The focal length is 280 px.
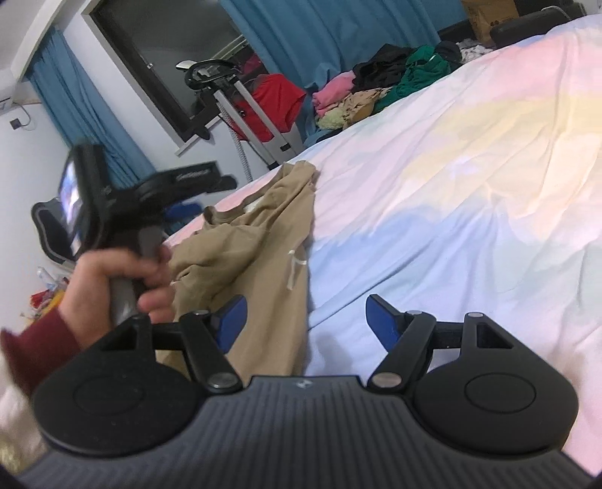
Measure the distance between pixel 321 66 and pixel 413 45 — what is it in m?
0.567

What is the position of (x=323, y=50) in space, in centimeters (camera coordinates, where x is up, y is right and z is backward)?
(101.6, 9.7, -130.0)

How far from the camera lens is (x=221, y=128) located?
5.491ft

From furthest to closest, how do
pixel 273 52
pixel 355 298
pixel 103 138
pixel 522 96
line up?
pixel 103 138 → pixel 273 52 → pixel 522 96 → pixel 355 298

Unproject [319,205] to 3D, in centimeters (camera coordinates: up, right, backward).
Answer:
(4.1, 2.0, -39.2)

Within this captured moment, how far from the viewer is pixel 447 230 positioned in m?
0.226

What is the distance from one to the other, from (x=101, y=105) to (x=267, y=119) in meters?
1.473

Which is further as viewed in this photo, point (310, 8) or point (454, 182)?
point (310, 8)

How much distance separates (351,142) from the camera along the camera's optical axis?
0.485 metres

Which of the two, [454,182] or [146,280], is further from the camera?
[454,182]

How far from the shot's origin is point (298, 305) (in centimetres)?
24.9

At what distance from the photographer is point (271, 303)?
259 mm

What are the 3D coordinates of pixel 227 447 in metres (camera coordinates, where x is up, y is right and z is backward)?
(-0.039, -0.014, -0.038)

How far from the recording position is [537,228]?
168 millimetres

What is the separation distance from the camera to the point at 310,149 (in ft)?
1.963

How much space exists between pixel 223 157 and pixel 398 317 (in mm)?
1866

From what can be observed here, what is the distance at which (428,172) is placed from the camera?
30.2 centimetres

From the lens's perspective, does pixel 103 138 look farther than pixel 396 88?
Yes

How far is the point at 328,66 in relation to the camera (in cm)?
132.7

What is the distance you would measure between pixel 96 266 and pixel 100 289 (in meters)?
0.018

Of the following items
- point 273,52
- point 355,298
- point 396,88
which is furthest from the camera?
point 273,52

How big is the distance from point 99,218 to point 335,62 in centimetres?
152.4

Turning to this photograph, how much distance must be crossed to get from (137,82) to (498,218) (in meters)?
2.237
